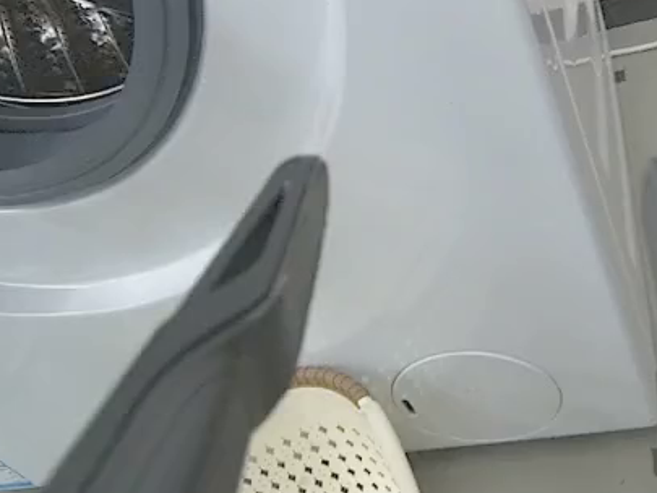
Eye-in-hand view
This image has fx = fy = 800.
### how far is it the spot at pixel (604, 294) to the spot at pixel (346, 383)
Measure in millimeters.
About 167mm.

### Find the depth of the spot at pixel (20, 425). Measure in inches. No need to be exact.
I'd estimate 27in.

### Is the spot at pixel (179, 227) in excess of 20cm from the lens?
yes

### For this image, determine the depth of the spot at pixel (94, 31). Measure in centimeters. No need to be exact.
54cm or so.

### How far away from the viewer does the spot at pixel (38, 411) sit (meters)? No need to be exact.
Depth: 0.65m.

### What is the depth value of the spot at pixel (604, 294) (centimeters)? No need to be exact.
Roughly 44cm from the viewpoint.

